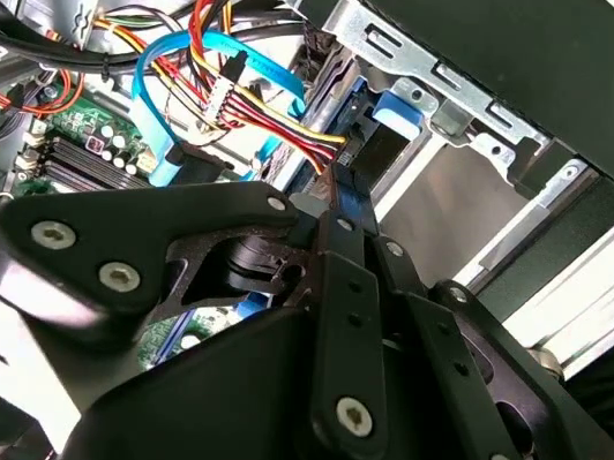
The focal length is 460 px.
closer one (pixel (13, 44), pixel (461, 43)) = Pixel (461, 43).
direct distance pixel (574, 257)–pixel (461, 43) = 9cm.
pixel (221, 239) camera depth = 10cm.
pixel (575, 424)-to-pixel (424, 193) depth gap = 21cm.
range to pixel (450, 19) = 13cm.
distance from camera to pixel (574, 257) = 17cm.
